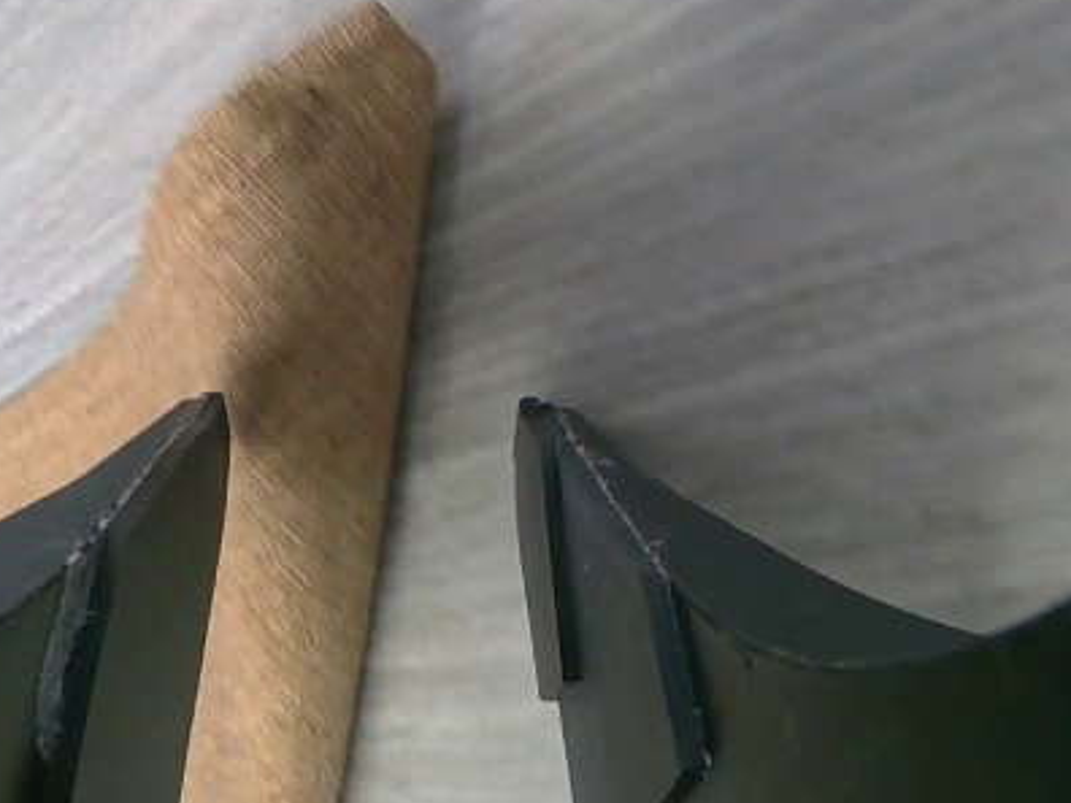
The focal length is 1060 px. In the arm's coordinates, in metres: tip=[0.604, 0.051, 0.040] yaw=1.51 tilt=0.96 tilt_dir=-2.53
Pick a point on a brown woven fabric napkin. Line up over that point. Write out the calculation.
Brown woven fabric napkin: pixel (271, 293)
Where the gripper would land: (450, 407)
Gap right in the image ≈ -0.012 m
Gap up in the image ≈ 0.019 m
Image right, in the arm's axes = (cos(yaw), sin(yaw)) = (cos(1.51), sin(1.51)) = (0.061, 0.998)
Image up, in the arm's axes = (-sin(yaw), cos(yaw)) = (-0.998, 0.061)
Move = gap right · image right + gap up · image up = -0.012 · (0.061, 0.998) + 0.019 · (-0.998, 0.061) = (-0.020, -0.011) m
New position = tip + move = (0.604, 0.051) + (-0.020, -0.011) = (0.584, 0.040) m
Distance to move = √((-0.020)² + (-0.011)²) = 0.023 m
Lined up before moving (within 0.02 m)? 0.023 ≥ 0.02, so no
